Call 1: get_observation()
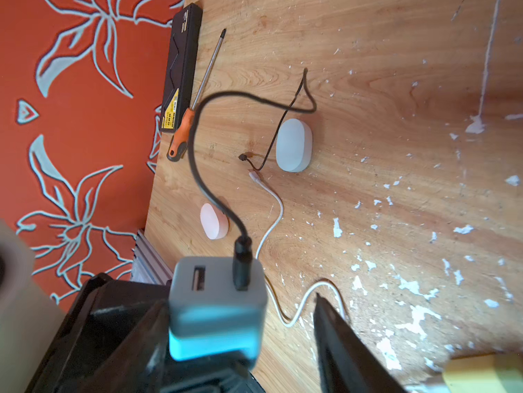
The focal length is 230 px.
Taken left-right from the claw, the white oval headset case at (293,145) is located 58 millimeters to the right.
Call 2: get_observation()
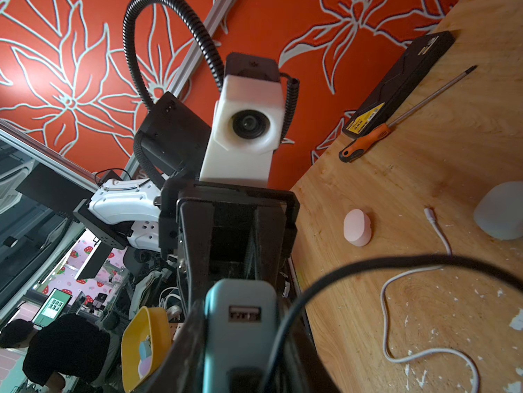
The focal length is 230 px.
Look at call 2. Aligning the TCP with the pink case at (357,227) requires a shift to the right.
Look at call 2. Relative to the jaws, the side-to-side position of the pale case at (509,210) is 276 millimeters to the right.
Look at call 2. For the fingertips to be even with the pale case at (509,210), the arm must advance 144 millimeters.
